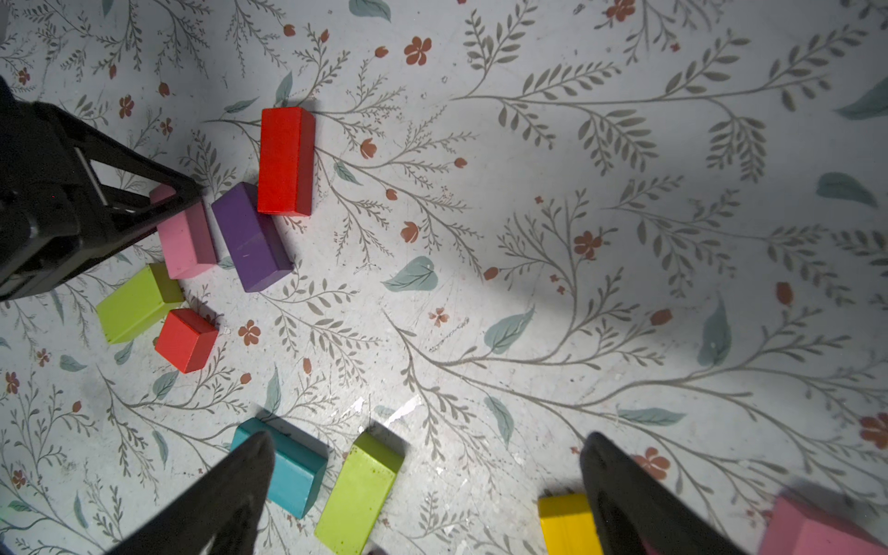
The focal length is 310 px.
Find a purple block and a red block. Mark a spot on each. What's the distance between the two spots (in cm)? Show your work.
Purple block: at (260, 259), depth ≈ 19.4 cm
Red block: at (288, 124), depth ≈ 18.9 cm
Offset across the image ≈ 7.9 cm
Depth offset = 19.4 − 18.9 = 0.5 cm
Total distance = √(offset across the image² + depth offset²) = √(7.9² + 0.5²) = 7.9 cm
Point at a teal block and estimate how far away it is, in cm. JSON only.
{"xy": [300, 467], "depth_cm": 18.6}
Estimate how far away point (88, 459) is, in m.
0.248
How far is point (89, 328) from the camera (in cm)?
24.9
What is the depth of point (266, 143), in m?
0.193
